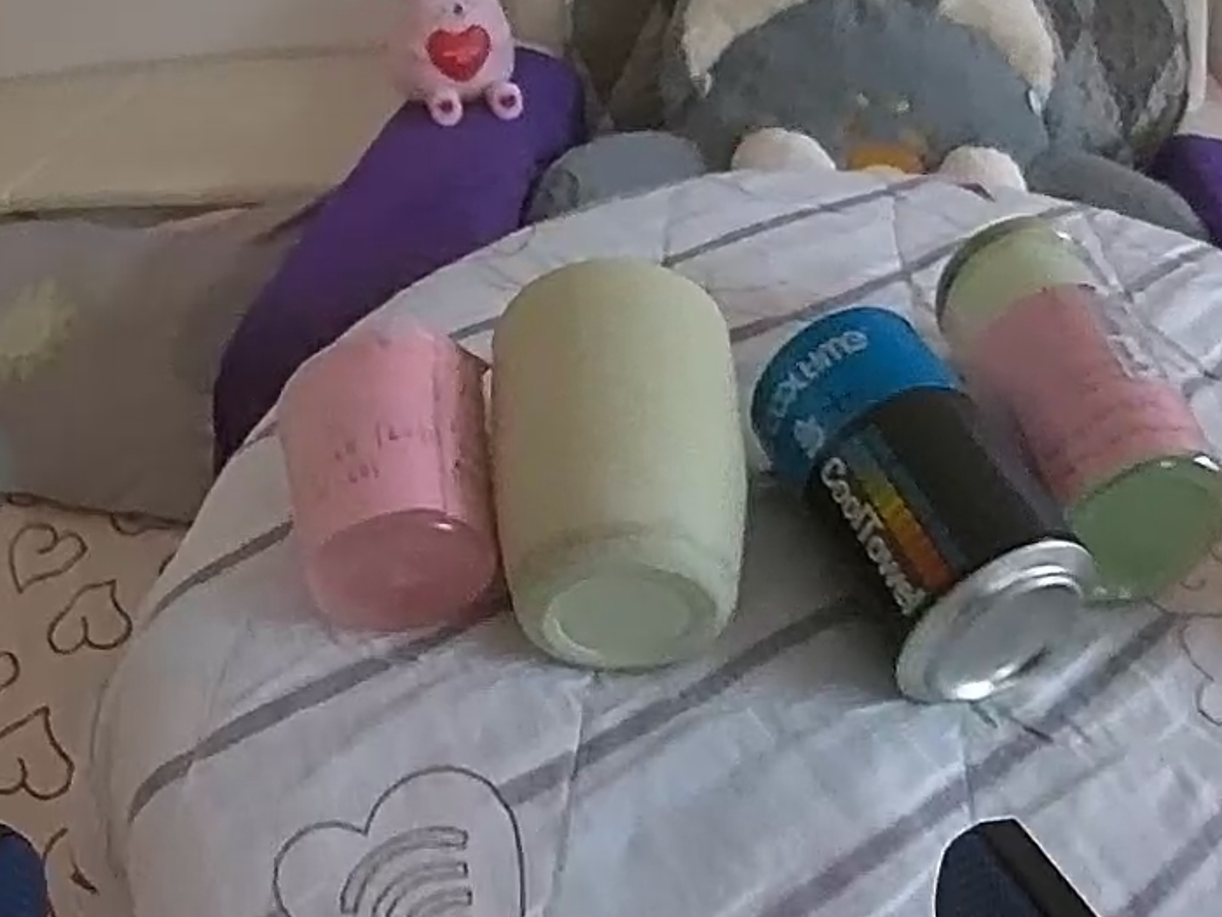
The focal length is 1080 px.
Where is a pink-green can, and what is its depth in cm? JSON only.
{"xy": [1093, 413], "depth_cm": 28.3}
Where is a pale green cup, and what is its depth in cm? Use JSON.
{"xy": [622, 456], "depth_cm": 28.0}
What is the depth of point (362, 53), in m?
1.364
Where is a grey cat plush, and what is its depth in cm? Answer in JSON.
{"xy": [858, 89], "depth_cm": 86.6}
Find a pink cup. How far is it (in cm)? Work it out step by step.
Position in the image: (381, 477)
Opposite edges: (370, 328), (394, 634)
Size in the image = √((394 - 370)² + (634 - 328)²) = 307 px
Real size ≈ 9.1 cm
Depth = focal length × real size / size in the image = 1080 × 9.1 / 307 = 32.0 cm
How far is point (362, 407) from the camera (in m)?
0.305
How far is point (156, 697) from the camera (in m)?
0.314
